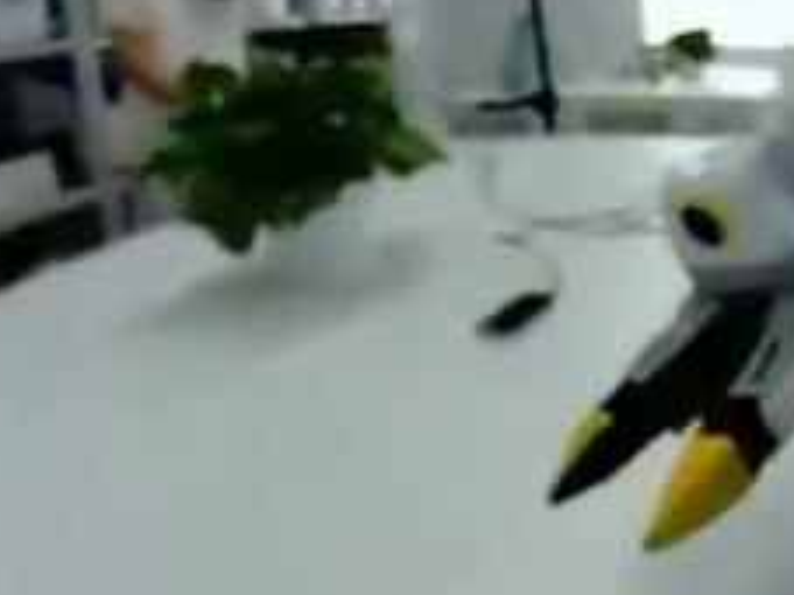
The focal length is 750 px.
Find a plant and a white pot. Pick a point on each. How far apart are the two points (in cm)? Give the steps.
Plant: pixel (271, 138), depth ≈ 81.9 cm
White pot: pixel (330, 246), depth ≈ 91.6 cm
Difference in the image plane ≈ 13.1 cm
Depth difference = 91.6 − 81.9 = 9.7 cm
Total distance = √(difference in the image plane² + depth difference²) = √(13.1² + 9.7²) = 16.3 cm
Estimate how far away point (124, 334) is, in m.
0.871
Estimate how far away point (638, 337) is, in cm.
67.4
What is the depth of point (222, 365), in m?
0.743
